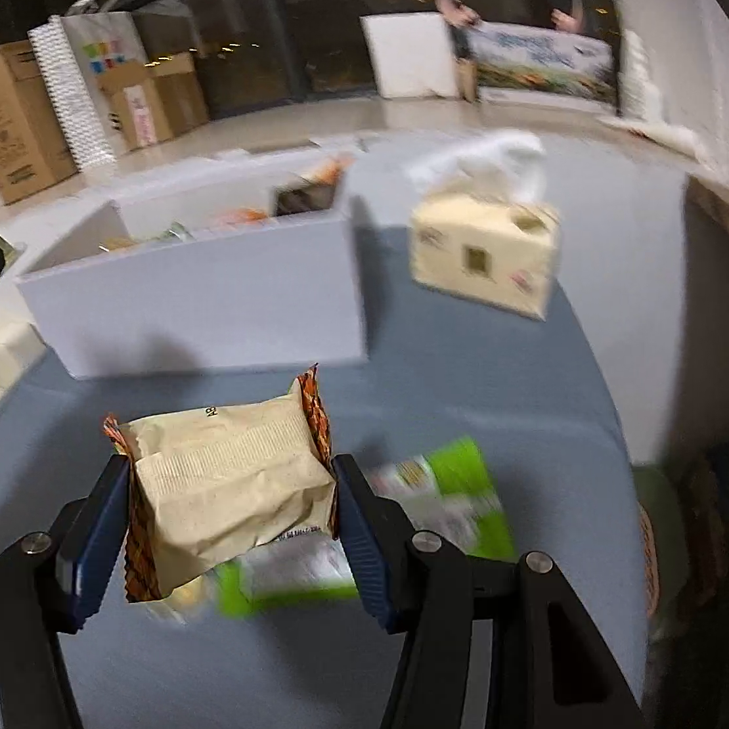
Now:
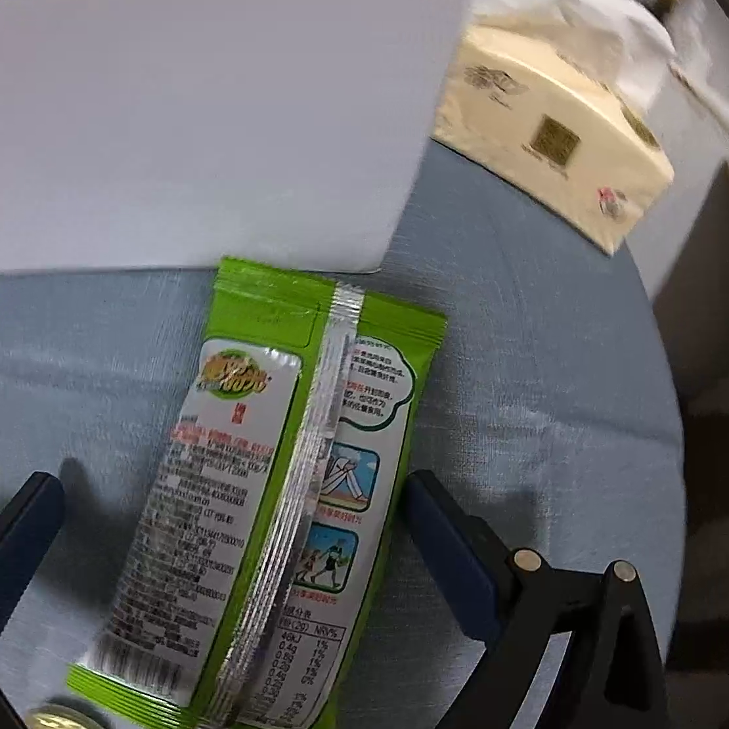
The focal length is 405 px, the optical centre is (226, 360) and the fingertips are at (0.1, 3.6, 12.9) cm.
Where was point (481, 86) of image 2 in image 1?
[427, 242]
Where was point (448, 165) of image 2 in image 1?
[423, 297]
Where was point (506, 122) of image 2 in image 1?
[447, 259]
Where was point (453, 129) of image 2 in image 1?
[425, 275]
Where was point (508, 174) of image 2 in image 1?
[461, 291]
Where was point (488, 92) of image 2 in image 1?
[432, 244]
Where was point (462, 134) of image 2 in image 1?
[430, 276]
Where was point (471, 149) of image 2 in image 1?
[437, 284]
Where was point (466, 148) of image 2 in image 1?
[435, 284]
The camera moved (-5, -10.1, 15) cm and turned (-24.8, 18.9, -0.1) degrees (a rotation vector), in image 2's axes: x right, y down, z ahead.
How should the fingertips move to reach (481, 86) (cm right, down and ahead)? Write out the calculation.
Match in image 1: (427, 242)
Lens distortion: too large to triangulate
Depth: about 13.7 cm
Right of the camera: about 12.8 cm
Down from the camera: about -13.7 cm
From the fingertips = (right, down, depth) - fingertips = (12.8, -13.7, 13.7) - (0.1, 3.6, 12.9) = (12.7, -17.3, 0.8) cm
Between the fingers? no
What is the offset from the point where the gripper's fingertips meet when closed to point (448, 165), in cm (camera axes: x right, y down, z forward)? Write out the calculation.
Match in image 1: (423, 297)
Lens distortion: too large to triangulate
Depth: about 17.5 cm
Right of the camera: about 11.9 cm
Down from the camera: about -10.5 cm
From the fingertips = (right, down, depth) - fingertips = (11.9, -10.5, 17.5) - (0.1, 3.6, 12.9) = (11.8, -14.1, 4.6) cm
Between the fingers? no
